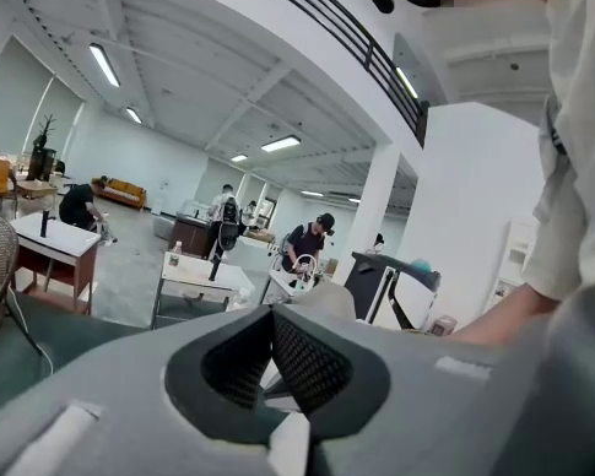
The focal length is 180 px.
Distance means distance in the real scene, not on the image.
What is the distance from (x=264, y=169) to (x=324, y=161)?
1.712m

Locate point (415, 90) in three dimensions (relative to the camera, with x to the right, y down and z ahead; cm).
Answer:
(335.2, -385.6, 373.0)

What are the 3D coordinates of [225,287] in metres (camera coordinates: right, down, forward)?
(-0.523, 0.376, 1.290)

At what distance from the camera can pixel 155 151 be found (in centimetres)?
371.8

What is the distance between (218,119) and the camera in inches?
121.71

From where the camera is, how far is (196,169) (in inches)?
167.43

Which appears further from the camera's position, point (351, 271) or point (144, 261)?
point (144, 261)

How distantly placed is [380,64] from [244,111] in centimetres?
206.3

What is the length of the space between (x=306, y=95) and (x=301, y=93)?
6.4 centimetres

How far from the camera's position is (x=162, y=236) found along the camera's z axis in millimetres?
3492

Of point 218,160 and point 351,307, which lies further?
point 218,160

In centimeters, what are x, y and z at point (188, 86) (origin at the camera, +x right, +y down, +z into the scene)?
(-169.2, -239.5, 204.4)

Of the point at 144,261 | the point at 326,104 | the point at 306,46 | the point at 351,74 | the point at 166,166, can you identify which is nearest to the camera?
the point at 306,46

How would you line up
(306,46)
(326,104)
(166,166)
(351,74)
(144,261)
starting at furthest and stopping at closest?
(166,166), (144,261), (326,104), (351,74), (306,46)

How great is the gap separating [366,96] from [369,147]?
1.314 m

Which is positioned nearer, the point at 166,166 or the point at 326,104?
the point at 326,104

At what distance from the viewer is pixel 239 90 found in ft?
6.612

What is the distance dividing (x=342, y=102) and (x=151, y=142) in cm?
493.1

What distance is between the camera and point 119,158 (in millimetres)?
3288

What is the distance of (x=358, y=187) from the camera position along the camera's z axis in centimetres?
461.1

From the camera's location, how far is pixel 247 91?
79.60 inches

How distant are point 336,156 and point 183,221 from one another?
309.4 cm

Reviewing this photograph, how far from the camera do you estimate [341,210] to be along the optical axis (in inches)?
219.11
